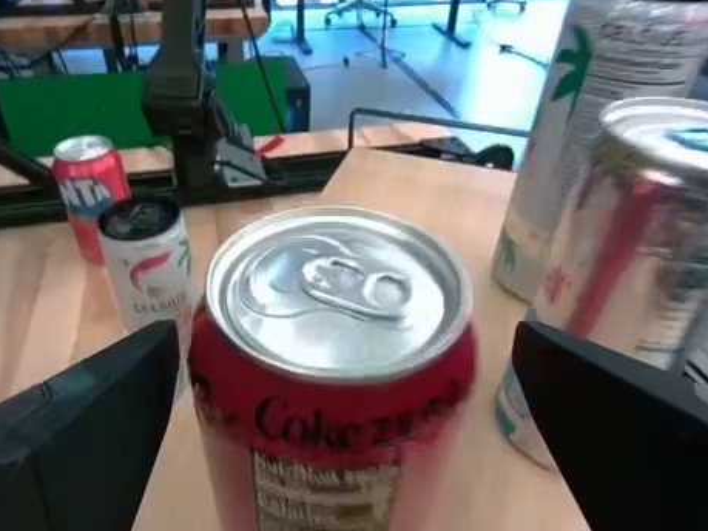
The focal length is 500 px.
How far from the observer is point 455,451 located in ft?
0.70

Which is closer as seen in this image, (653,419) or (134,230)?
(653,419)

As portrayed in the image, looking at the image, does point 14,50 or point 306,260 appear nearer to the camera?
point 306,260

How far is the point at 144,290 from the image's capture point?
0.32m

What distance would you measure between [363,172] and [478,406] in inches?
8.93

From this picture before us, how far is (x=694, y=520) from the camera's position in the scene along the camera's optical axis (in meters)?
0.07

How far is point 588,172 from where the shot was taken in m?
0.15

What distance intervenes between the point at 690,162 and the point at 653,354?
62mm

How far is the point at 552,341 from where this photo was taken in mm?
97

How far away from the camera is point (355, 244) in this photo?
113 mm

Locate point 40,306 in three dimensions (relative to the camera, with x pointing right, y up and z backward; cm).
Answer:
(-30.5, -4.0, -46.4)

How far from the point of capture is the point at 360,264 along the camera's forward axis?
0.354 feet

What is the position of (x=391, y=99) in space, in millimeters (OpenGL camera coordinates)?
(231, 1064, -3237)

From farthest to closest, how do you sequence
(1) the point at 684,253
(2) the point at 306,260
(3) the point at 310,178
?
(3) the point at 310,178 → (1) the point at 684,253 → (2) the point at 306,260

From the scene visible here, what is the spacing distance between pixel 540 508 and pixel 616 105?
0.14 metres

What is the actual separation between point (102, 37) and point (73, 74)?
142 mm

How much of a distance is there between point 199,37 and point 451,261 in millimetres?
537

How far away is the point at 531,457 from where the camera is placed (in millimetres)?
209

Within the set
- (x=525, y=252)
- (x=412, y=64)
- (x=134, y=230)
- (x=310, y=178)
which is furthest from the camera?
(x=412, y=64)

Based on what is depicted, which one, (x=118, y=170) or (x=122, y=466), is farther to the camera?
(x=118, y=170)

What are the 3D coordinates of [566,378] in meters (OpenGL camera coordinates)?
(0.038, -0.020, -0.093)

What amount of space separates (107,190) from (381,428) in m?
0.47

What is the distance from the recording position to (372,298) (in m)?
0.10
